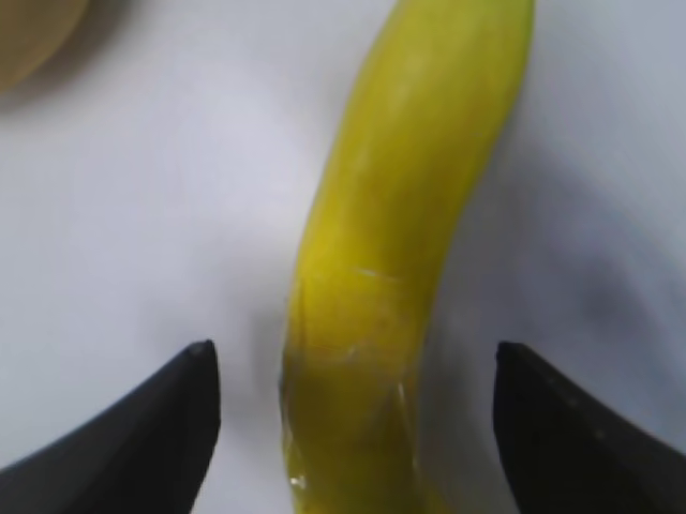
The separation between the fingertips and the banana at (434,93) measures 6.6 cm.
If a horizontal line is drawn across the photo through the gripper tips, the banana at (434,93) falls above it.
